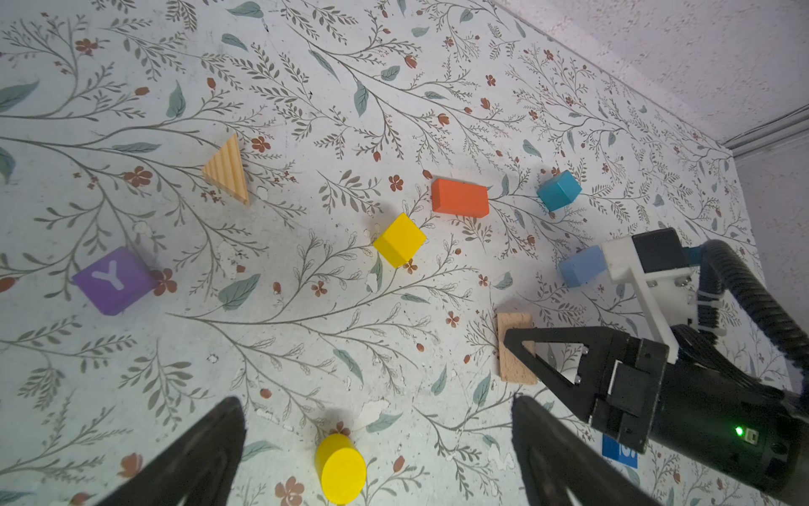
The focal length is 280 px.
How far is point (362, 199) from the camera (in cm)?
27.0
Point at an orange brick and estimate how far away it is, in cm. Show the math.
Location: (462, 199)
Edges: (458, 214), (462, 182)
Size in pixels = √((462 - 458)² + (214 - 182)²) = 32 px
True size ≈ 3.3 cm
Distance from the camera = focal length × true size / size in pixels = 280 × 3.3 / 32 = 28.9 cm
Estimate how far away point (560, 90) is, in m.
0.425
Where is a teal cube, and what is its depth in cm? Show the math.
Location: (560, 190)
Edges: (551, 179), (568, 204)
Size in pixels = √((568 - 551)² + (204 - 179)²) = 30 px
True size ≈ 3.5 cm
Distance from the camera = focal length × true size / size in pixels = 280 × 3.5 / 30 = 32.7 cm
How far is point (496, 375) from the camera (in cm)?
27.5
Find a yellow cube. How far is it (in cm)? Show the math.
Location: (400, 241)
Edges: (385, 258), (416, 225)
Size in pixels = √((416 - 385)² + (258 - 225)²) = 45 px
True size ≈ 3.9 cm
Distance from the camera = focal length × true size / size in pixels = 280 × 3.9 / 45 = 24.3 cm
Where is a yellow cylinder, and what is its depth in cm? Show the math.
Location: (338, 459)
Edges: (318, 476), (364, 461)
Size in pixels = √((364 - 318)² + (476 - 461)²) = 48 px
True size ≈ 3.0 cm
Distance from the camera = focal length × true size / size in pixels = 280 × 3.0 / 48 = 17.5 cm
